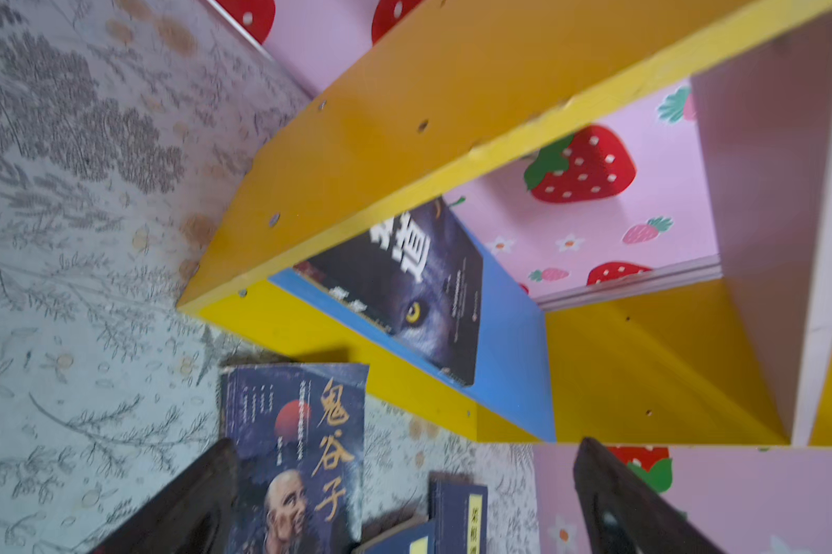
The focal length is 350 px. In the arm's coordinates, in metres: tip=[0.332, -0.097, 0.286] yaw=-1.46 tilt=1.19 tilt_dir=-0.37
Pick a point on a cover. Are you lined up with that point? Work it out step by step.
Cover: pixel (404, 273)
Going straight down, the gripper lands at: (113, 463)
Gap right in the picture ≈ 0.118 m
Gap up in the picture ≈ 0.128 m
Picture right, in the arm's axes = (cos(yaw), sin(yaw)) = (cos(-1.46), sin(-1.46)) = (0.111, -0.994)
Picture up, in the arm's axes = (-sin(yaw), cos(yaw)) = (0.994, 0.111)
Move = gap right × picture right + gap up × picture up = 0.118 × (0.111, -0.994) + 0.128 × (0.994, 0.111) = (0.140, -0.103) m
New position = tip + move = (0.332, -0.097) + (0.140, -0.103) = (0.472, -0.200) m
Length of the move = √(0.140² + (-0.103)²) = 0.174 m
Lined up (within 0.02 m)? 0.174 ≥ 0.02, so no
